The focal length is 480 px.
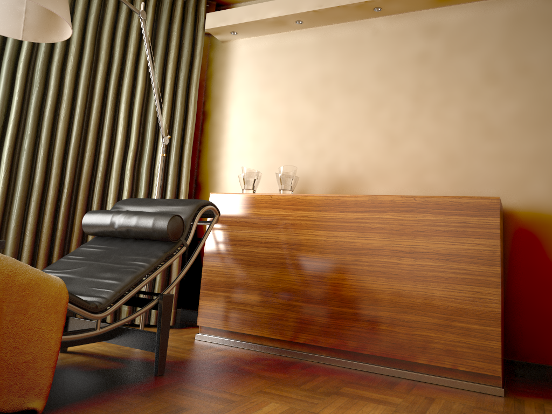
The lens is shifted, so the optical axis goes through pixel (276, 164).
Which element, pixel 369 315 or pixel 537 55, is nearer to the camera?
pixel 369 315

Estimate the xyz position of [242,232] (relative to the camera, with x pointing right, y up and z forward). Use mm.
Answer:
(-203, -410, 2872)

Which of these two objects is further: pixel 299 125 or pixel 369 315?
pixel 299 125

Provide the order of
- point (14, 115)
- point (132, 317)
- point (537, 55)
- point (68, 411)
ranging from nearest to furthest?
1. point (68, 411)
2. point (132, 317)
3. point (537, 55)
4. point (14, 115)

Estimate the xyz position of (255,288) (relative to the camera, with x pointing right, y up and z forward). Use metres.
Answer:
(-0.12, -0.72, 2.76)

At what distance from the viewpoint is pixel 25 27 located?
2.14 metres

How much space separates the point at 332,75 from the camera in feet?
10.8

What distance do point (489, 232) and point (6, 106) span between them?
2.99 metres

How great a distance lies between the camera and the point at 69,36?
2062 millimetres

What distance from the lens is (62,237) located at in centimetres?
313

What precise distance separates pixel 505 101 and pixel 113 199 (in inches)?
101

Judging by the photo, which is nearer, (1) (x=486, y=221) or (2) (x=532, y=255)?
(1) (x=486, y=221)

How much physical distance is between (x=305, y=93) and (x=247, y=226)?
42.3 inches

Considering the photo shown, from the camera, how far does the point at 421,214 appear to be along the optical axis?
2.42 m

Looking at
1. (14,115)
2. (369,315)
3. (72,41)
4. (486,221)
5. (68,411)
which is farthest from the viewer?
(72,41)

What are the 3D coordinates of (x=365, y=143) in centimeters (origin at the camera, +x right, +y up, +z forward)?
(58, 13, 309)

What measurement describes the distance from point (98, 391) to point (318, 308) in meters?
1.19

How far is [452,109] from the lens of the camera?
114 inches

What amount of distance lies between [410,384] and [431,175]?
1.20m

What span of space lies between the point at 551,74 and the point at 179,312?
9.40 feet

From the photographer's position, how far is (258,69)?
3586 mm

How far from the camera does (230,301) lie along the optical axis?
111 inches

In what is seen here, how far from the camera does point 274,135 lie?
11.2 ft
